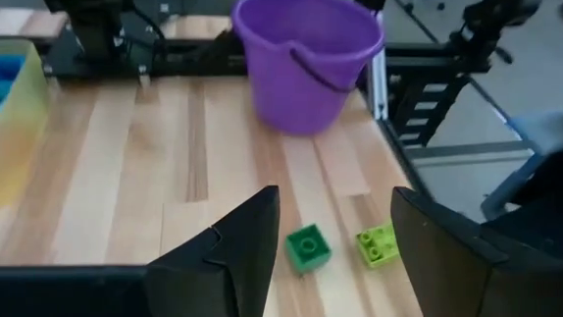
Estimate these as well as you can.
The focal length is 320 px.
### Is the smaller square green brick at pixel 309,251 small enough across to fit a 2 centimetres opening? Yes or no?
No.

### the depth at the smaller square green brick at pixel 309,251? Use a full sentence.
The camera's distance to the smaller square green brick at pixel 309,251 comes out to 28.3 centimetres.

